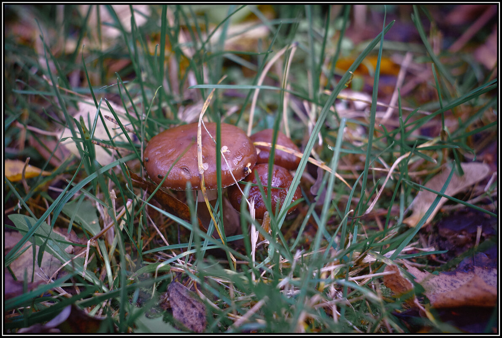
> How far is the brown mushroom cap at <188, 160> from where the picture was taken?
About 7.3 inches
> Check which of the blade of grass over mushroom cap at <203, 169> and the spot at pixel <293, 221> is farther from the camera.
The spot at pixel <293, 221>
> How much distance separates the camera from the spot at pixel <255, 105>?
About 12.7 inches
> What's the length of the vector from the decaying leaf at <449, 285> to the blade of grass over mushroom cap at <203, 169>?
About 5.6 inches
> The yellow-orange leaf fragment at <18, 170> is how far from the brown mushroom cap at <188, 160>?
About 5.5 inches
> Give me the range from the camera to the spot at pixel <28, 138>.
About 10.9 inches
